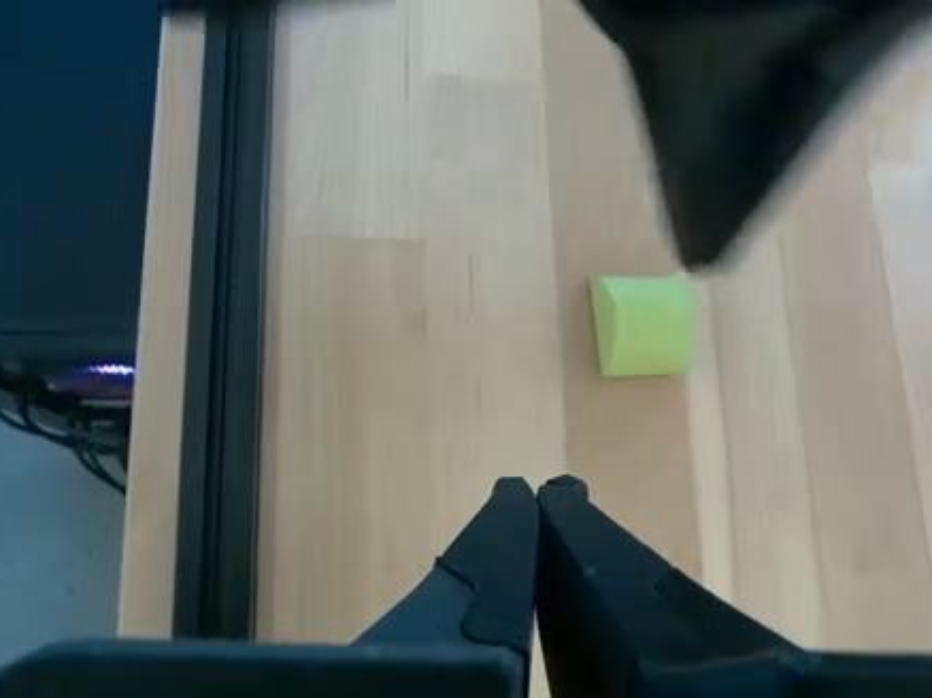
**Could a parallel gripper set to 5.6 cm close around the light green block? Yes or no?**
yes

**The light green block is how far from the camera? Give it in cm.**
23.9

